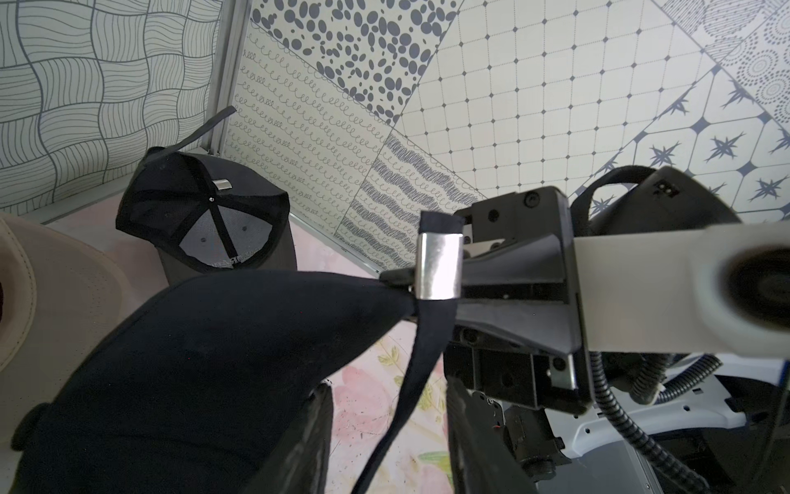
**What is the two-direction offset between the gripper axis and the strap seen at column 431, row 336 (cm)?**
Right 1.3 cm; up 2.2 cm.

